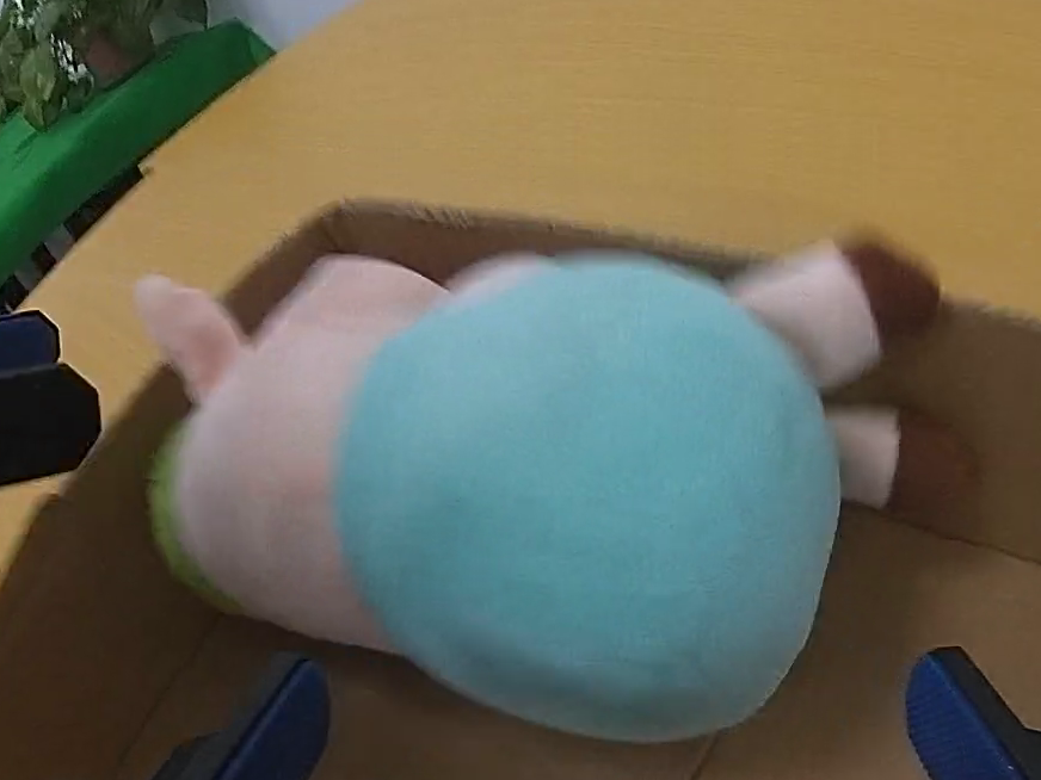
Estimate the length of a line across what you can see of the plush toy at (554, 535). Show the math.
Actual size ≈ 8.7 cm
Edge pixels: (549, 259), (558, 728)
Size in pixels = √((558 − 549)² + (728 − 259)²) = 469 px
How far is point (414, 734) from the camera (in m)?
0.178
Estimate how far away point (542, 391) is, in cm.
12.1
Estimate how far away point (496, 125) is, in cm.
38.2
